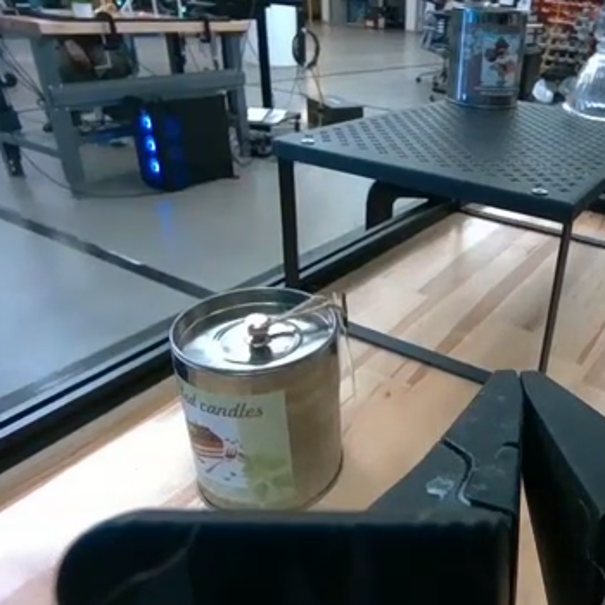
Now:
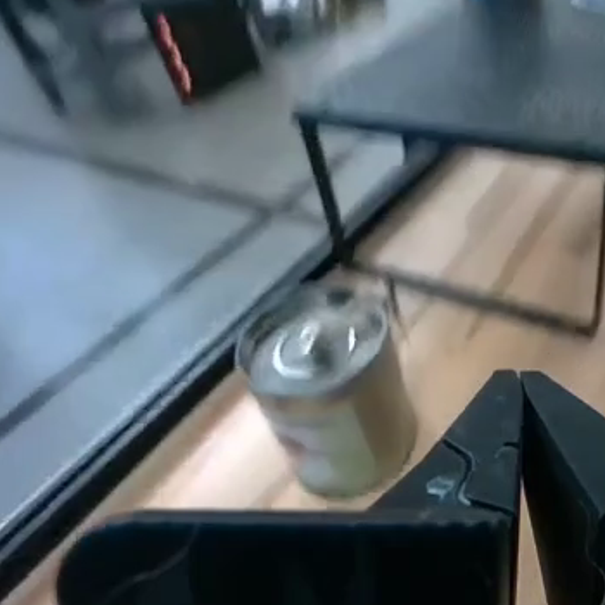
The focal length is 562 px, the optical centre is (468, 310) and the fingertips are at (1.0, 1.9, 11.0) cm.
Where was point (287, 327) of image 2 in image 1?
[229, 320]
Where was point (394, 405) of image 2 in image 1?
[326, 425]
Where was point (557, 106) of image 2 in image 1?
[523, 171]
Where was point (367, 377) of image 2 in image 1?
[307, 369]
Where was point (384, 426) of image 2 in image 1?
[312, 437]
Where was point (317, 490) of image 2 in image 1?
[223, 504]
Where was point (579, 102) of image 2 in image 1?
[544, 171]
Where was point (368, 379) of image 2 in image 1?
[307, 374]
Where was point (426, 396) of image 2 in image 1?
[357, 434]
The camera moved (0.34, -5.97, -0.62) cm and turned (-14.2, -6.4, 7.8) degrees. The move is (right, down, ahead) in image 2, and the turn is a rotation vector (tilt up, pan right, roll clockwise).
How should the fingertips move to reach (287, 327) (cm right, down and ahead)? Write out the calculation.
Match in image 1: (229, 320)
Lens distortion: small
Without the rotation = (229, 320) rotated by (14.2, 6.4, -7.8) degrees = (290, 209)
Disparity in y = 209 − 327 = -118 px
Pixels from centre = 209 − 310 = -101 px
Depth = (focal length × move down − pixels from centre × move ahead) ÷ disparity = (562 × (-5.97) − (-101) × (-0.62)) ÷ (-118) = (-3355.14 − 62.62) ÷ (-118) = -3417.76 ÷ (-118) = 29.0 cm
Right of the camera = (x − centre x) × depth ÷ focal length = (287 − 468) × 29.0 ÷ 562 = -9.3 cm
Down from the camera = (y − centre y) × depth ÷ focal length = (327 − 310) × 29.0 ÷ 562 = 0.9 cm
Offset = (right, down, depth) − fingertips = (-9.3, 0.9, 29.0) − (1.0, 1.9, 11.0) = (-10.3, -1.0, 18.0) cm
Between the fingers? no
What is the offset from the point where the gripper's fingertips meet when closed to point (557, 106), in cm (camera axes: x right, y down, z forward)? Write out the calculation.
Match in image 1: (523, 171)
Lens distortion: small
Without the rotation = (523, 171) rotated by (14.2, 6.4, -7.8) degrees = (564, -5)
Disparity in y = -5 − 106 = -111 px
Pixels from centre = -5 − 310 = -315 px
Depth = (focal length × move down − pixels from centre × move ahead) ÷ disparity = (562 × (-5.97) − (-315) × (-0.62)) ÷ (-111) = (-3355.14 − 195.3) ÷ (-111) = -3550.44 ÷ (-111) = 32.0 cm
Right of the camera = (x − centre x) × depth ÷ focal length = (557 − 468) × 32.0 ÷ 562 = 5.1 cm
Down from the camera = (y − centre y) × depth ÷ focal length = (106 − 310) × 32.0 ÷ 562 = -11.6 cm
Offset = (right, down, depth) − fingertips = (5.1, -11.6, 32.0) − (1.0, 1.9, 11.0) = (4.1, -13.5, 21.0) cm
Between the fingers? no
